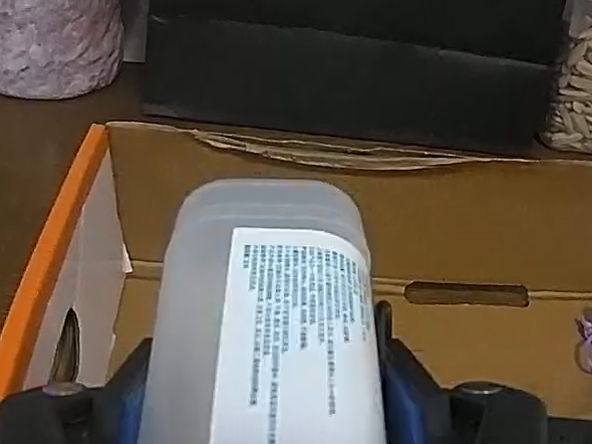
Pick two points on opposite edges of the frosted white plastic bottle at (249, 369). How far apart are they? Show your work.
Actual span ≈ 3.7 cm
Endpoints: (150, 369), (377, 369)
Apparent span = 377 - 150 = 227 px
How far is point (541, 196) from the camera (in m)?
0.31
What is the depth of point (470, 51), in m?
0.45
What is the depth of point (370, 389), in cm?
11.4
